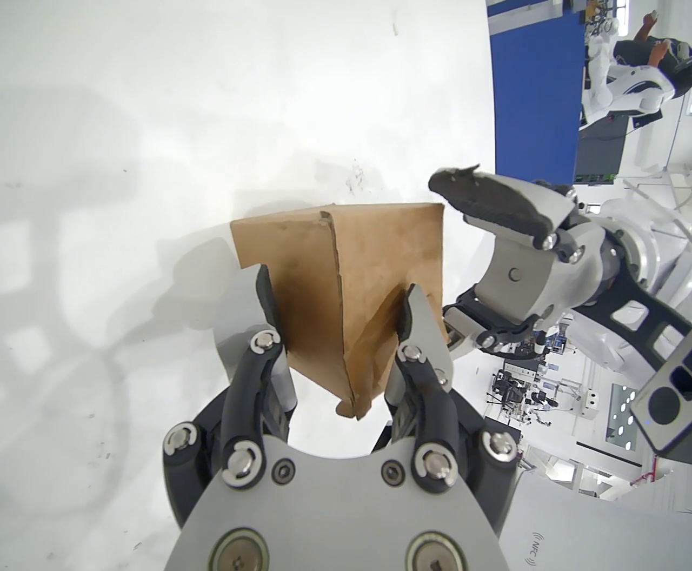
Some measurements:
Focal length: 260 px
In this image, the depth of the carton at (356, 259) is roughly 93 mm.
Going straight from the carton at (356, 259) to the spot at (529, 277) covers 118 mm.
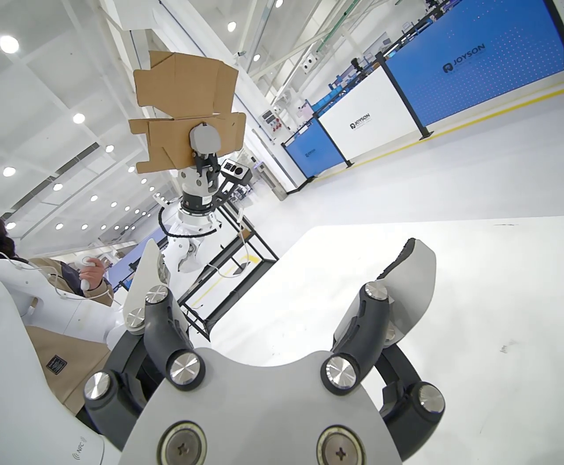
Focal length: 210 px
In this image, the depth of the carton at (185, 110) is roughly 304 mm.
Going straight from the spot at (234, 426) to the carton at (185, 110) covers 352 mm.
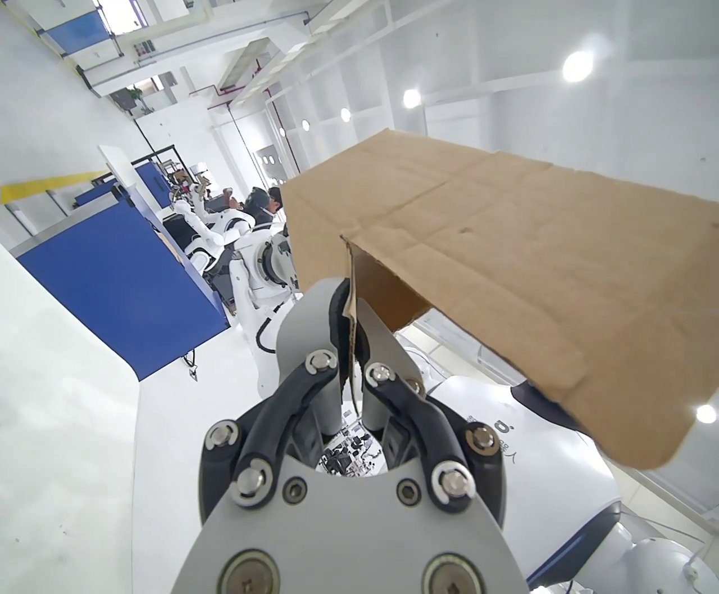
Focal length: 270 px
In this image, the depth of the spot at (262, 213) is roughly 2367 mm.
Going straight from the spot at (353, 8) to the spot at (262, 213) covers 4626 mm.
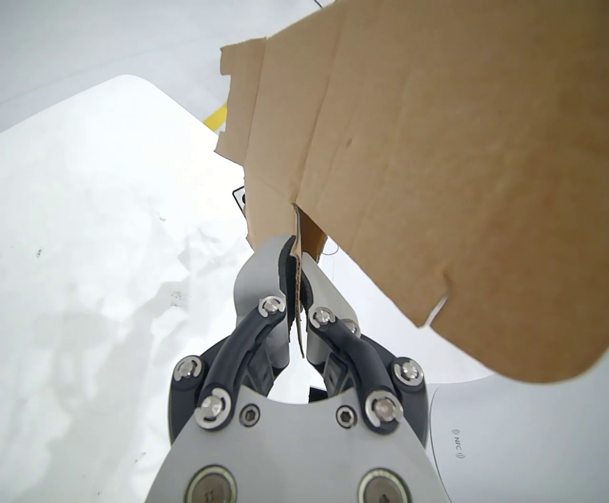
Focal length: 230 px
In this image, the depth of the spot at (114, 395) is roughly 243 mm.
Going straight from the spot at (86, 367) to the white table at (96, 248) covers 147 mm.
